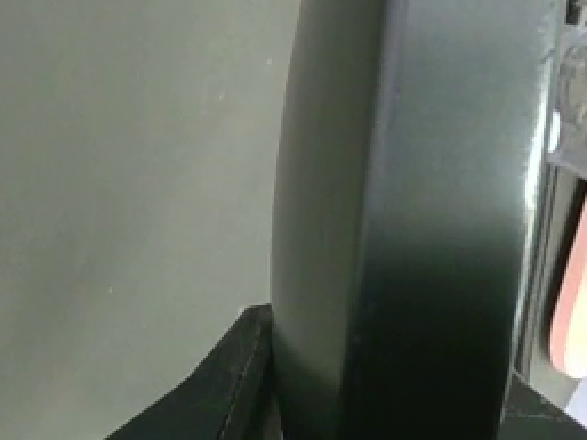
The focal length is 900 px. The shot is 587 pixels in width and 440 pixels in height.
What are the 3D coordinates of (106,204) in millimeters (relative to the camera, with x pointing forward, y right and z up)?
(335, -68, 6)

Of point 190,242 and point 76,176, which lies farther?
point 190,242

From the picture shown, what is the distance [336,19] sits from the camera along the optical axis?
8.6cm

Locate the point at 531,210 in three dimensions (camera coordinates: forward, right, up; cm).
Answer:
(7.3, 2.0, 0.1)

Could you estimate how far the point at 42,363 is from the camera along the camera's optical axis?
1.113 ft

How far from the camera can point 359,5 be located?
77 millimetres

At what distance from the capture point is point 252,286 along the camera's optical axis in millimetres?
419

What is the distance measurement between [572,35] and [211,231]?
229 millimetres

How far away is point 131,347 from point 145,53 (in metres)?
0.123

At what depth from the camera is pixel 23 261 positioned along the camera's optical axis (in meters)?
0.316

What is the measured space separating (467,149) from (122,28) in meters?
0.258

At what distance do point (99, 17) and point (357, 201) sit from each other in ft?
0.817

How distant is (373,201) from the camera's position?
0.072 m

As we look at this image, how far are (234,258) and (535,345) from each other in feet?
1.358

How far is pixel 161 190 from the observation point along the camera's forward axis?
0.354 m

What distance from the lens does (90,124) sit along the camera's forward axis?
316mm

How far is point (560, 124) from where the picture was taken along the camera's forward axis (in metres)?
0.465

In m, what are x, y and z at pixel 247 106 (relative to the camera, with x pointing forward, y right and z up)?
(0.373, -0.018, 0.048)
